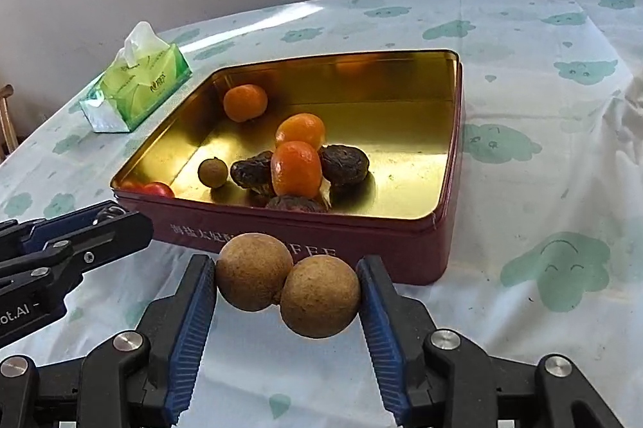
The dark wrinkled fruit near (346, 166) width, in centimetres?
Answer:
3.2
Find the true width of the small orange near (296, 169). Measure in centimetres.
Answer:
3.2
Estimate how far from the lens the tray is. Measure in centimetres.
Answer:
32.8
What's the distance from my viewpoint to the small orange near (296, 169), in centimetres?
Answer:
25.2
